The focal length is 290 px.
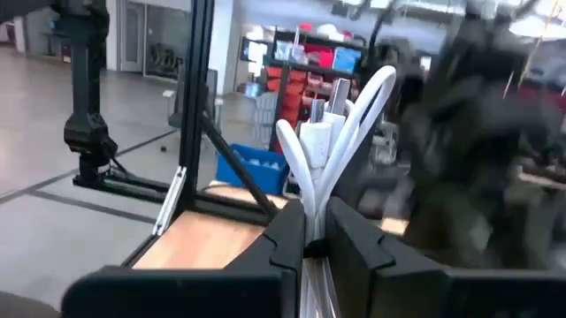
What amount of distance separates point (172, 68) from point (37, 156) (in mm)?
3445

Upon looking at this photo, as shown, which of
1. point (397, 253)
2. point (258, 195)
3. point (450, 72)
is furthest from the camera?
point (258, 195)

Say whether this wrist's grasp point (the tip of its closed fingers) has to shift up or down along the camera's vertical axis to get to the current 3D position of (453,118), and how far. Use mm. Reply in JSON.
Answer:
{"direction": "up", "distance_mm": 53}

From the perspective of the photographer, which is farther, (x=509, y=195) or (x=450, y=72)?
(x=450, y=72)

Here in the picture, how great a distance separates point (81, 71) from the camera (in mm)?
599

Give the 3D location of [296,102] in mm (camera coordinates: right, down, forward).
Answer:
(113, -548, 2632)

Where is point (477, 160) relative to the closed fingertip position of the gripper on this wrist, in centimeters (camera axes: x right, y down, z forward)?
(13.1, -1.9, 10.0)

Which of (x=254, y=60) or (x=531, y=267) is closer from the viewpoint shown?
(x=531, y=267)

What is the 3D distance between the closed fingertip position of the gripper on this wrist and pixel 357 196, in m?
0.11

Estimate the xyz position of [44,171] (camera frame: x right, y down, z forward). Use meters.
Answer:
(-2.072, 0.088, 2.450)

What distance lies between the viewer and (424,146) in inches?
9.62

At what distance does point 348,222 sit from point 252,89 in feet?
17.05

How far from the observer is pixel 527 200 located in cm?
19.5

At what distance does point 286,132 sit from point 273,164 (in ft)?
7.90

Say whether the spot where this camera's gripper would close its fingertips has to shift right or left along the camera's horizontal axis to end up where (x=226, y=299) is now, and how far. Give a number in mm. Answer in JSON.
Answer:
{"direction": "left", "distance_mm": 18}

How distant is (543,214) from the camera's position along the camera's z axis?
18.8 cm

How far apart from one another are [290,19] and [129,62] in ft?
10.79

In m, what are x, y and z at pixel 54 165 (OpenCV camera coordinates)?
(-2.107, 0.036, 2.597)

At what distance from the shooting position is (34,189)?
219.8 cm

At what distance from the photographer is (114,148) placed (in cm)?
70.2

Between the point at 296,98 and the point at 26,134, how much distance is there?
2.99m

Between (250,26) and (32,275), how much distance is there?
4.57 metres

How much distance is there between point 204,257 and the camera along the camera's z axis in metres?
0.54

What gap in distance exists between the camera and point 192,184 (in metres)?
0.66

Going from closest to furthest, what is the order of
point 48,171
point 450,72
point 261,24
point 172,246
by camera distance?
point 450,72
point 172,246
point 48,171
point 261,24

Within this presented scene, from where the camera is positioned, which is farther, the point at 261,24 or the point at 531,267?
the point at 261,24

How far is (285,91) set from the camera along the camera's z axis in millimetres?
2688
